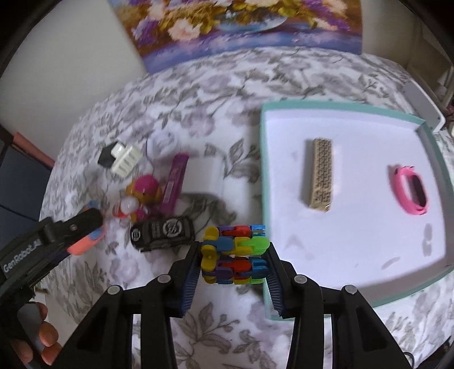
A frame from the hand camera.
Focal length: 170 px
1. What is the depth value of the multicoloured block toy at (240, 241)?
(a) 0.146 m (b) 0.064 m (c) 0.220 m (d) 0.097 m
d
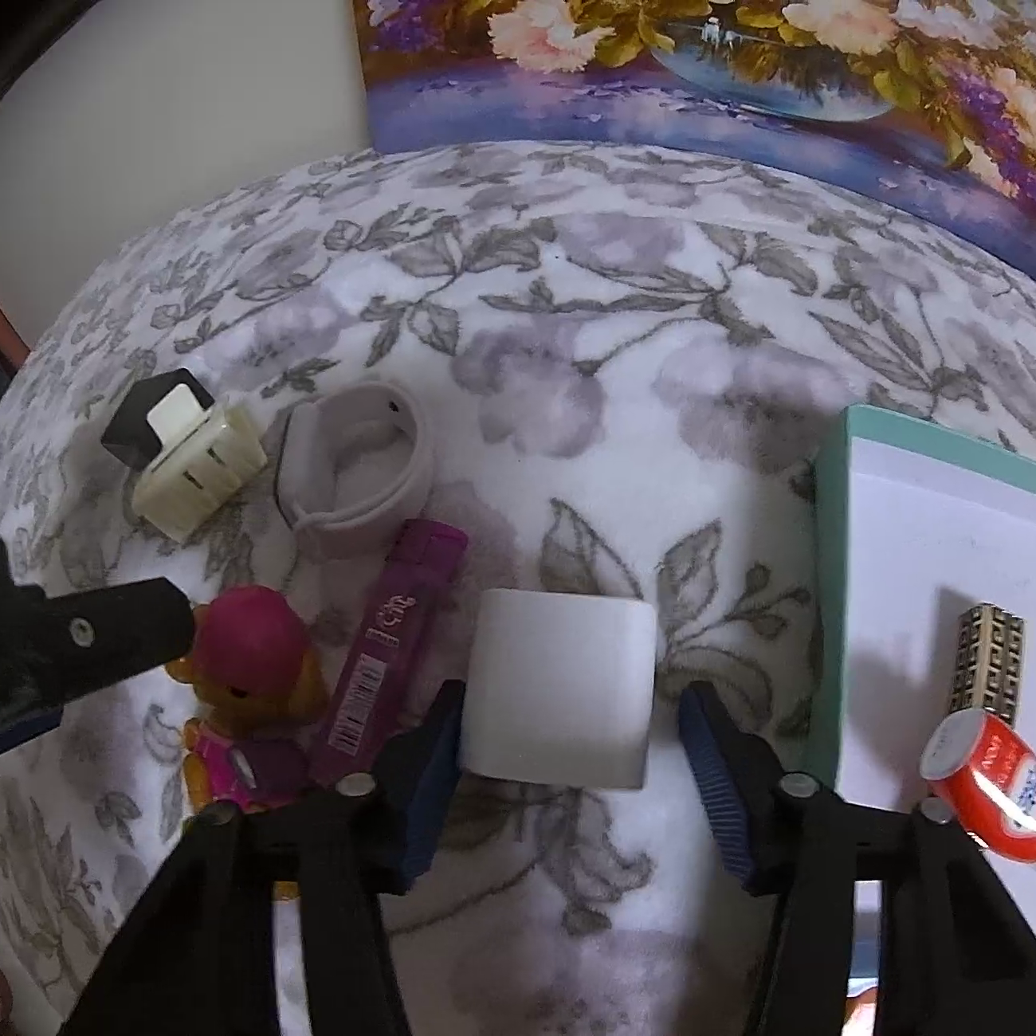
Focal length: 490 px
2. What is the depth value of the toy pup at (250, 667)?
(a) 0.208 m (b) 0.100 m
b
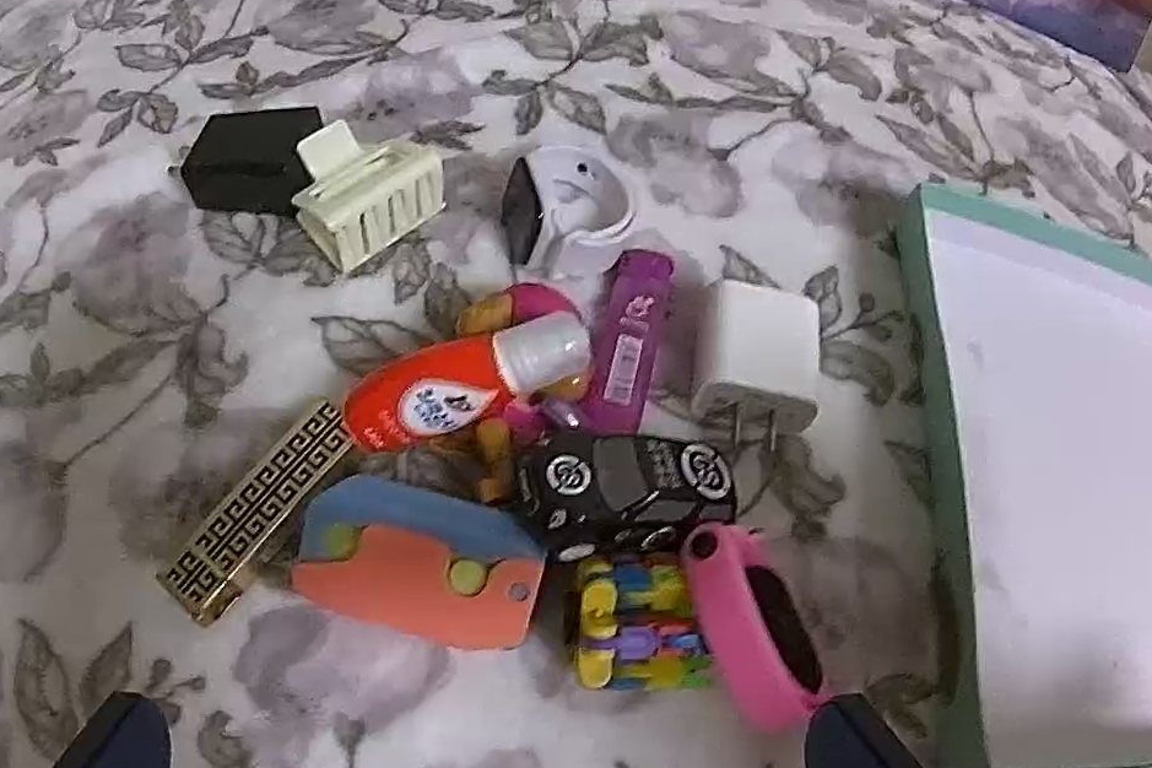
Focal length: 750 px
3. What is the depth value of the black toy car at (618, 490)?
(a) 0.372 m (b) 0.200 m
b
